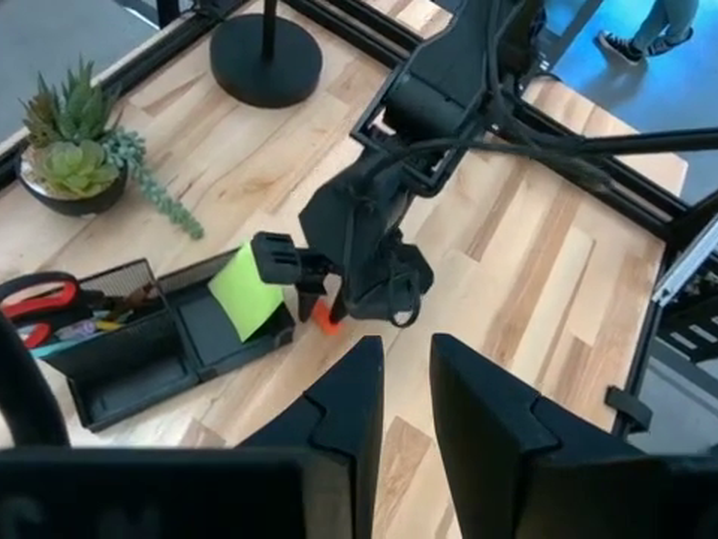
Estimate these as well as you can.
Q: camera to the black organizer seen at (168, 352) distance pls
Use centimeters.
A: Approx. 48.4 centimeters.
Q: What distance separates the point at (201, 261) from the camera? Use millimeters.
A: Approx. 491 millimeters.
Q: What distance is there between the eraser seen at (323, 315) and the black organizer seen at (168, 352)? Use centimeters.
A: Approx. 16.4 centimeters.
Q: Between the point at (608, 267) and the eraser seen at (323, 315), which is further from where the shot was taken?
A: The point at (608, 267).
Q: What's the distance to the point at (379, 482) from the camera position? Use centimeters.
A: Approx. 48.4 centimeters.
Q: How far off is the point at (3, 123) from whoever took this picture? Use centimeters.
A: Approx. 149.2 centimeters.
